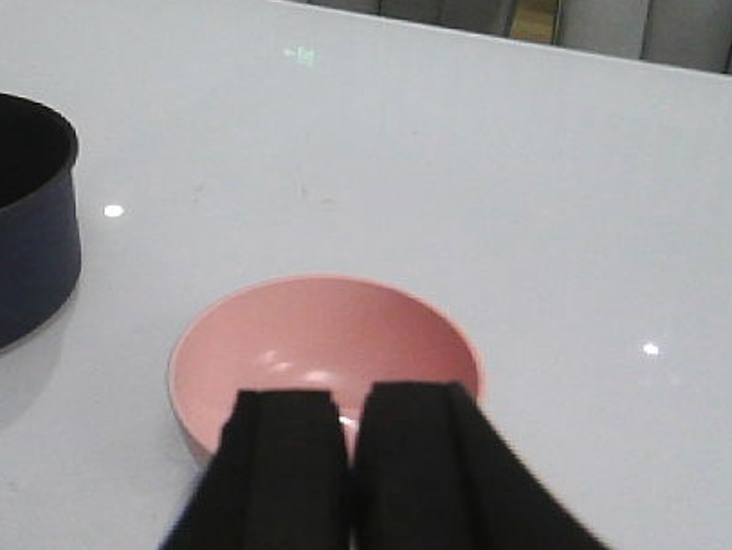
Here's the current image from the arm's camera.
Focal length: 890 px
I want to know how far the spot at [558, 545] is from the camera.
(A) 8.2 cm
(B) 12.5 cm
A
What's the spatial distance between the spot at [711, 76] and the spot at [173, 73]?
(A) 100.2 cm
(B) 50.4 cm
B
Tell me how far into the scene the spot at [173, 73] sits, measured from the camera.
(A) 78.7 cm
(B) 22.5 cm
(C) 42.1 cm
A
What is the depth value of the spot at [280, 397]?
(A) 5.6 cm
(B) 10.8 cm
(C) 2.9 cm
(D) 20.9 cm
B
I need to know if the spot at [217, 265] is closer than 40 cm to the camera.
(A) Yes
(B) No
B
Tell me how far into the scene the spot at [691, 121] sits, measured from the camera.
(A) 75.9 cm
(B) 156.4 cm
A
